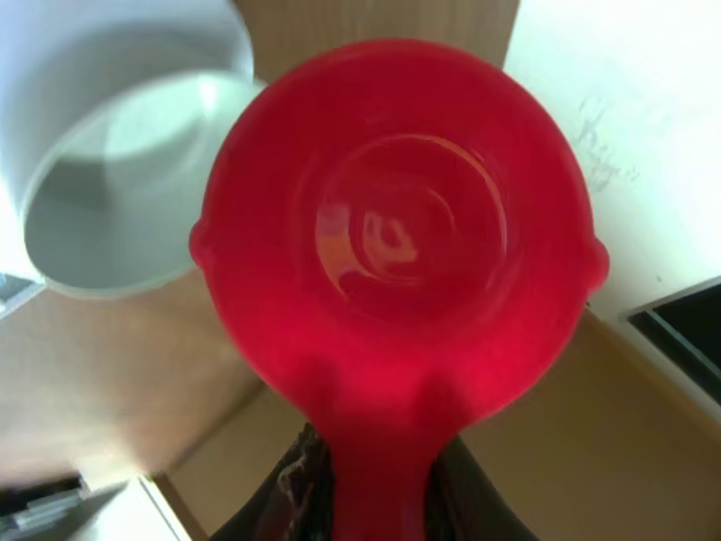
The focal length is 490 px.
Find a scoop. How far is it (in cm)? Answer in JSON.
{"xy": [400, 253], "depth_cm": 9.3}
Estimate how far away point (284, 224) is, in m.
0.089
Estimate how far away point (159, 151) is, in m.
0.243
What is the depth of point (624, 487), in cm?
87.5
